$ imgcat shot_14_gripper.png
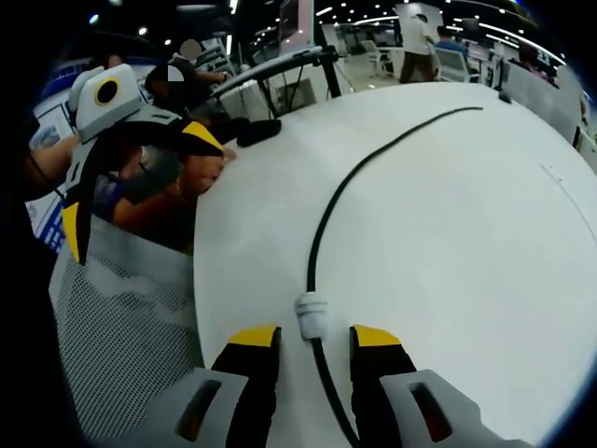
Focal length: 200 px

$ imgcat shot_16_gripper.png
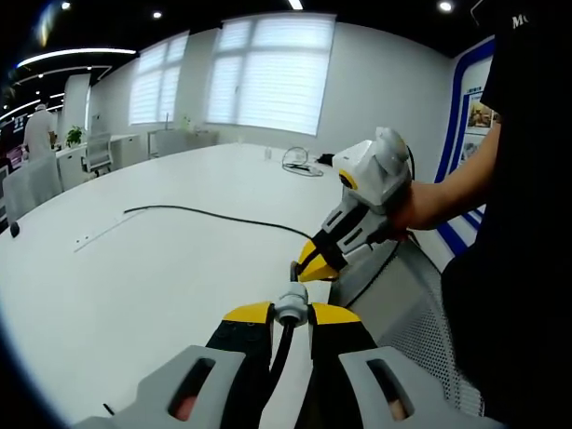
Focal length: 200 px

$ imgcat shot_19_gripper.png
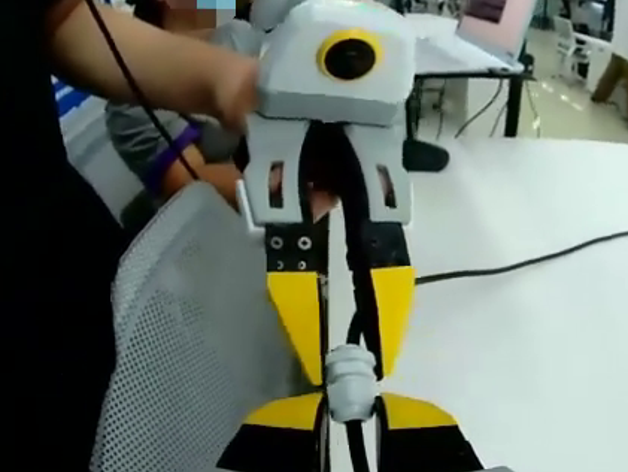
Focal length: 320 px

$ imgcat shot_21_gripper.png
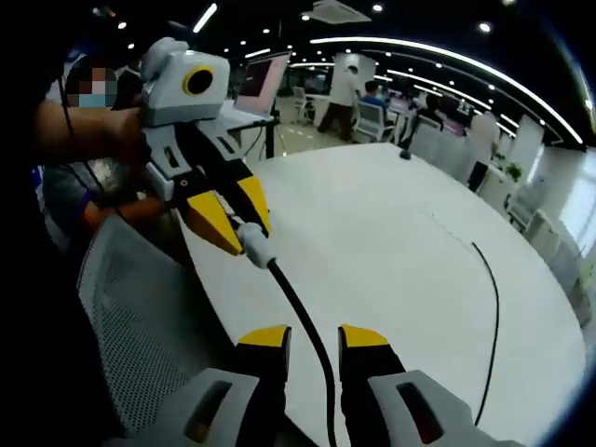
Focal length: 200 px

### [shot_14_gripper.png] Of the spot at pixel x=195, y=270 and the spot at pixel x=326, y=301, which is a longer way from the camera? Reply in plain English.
The spot at pixel x=195, y=270, I'd say.

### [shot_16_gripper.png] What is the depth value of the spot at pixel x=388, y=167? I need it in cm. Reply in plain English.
The camera is 16.9 centimetres from the spot at pixel x=388, y=167.

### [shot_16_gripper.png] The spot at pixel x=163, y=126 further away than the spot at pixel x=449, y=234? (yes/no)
yes

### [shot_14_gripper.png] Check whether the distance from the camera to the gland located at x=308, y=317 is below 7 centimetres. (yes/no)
no

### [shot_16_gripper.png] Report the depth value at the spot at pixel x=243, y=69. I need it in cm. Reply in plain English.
Depth: 219.7 centimetres.

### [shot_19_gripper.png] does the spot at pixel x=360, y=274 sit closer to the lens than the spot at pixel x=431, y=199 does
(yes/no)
yes

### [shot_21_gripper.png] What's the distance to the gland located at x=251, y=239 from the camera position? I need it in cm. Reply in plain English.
Roughly 12.9 centimetres.

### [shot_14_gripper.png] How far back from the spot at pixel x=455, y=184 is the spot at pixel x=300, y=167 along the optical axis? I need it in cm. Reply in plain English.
About 8.7 centimetres.

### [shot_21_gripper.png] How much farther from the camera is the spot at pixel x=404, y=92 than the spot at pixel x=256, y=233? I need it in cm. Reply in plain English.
261.5 centimetres, approximately.

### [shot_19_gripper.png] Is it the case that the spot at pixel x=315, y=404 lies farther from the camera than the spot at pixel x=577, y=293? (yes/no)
no

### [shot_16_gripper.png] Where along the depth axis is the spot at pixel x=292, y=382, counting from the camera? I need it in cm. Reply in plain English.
The camera is 19.0 centimetres from the spot at pixel x=292, y=382.

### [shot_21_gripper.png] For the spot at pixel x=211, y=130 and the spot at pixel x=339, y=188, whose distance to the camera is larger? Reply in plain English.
The spot at pixel x=339, y=188.

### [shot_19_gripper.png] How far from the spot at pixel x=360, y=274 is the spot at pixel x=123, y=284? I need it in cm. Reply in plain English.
Around 16.7 centimetres.

